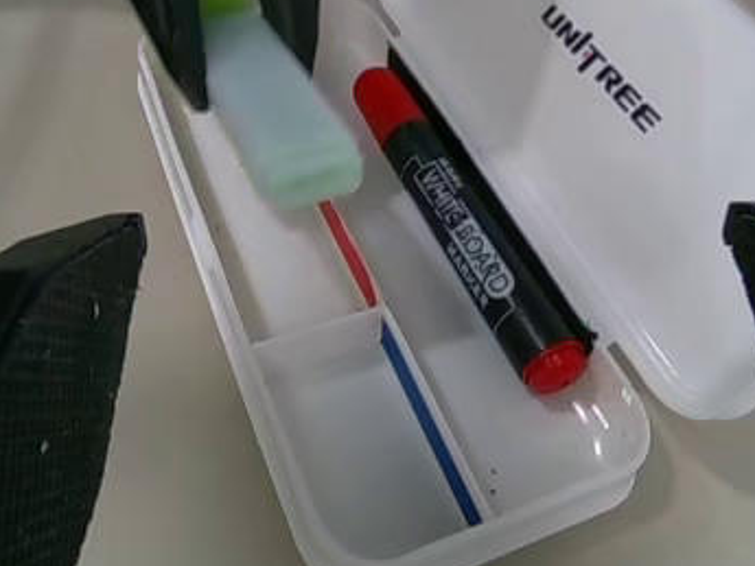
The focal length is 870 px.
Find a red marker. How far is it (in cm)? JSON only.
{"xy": [546, 350], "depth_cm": 21.3}
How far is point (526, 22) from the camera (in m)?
0.25
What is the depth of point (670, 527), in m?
0.20
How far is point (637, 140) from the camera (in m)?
0.22
